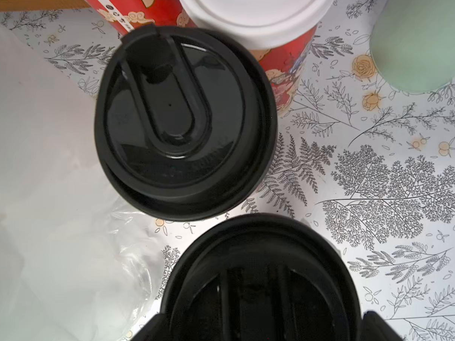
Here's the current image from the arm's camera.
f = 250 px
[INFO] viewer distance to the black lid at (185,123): 10.7 cm
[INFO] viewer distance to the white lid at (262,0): 11.7 cm
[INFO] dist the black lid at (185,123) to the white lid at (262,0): 6.5 cm
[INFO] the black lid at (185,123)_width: 8.1 cm
